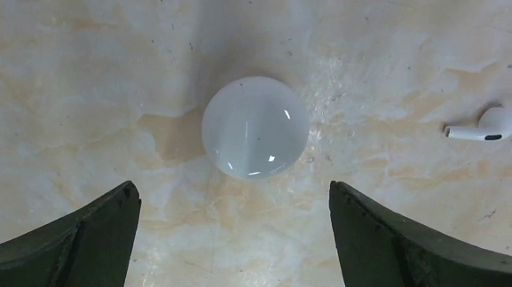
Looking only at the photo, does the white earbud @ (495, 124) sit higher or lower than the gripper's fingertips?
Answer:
higher
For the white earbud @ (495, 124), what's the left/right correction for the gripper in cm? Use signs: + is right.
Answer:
13.1
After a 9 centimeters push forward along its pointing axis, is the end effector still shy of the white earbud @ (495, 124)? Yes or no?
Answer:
no
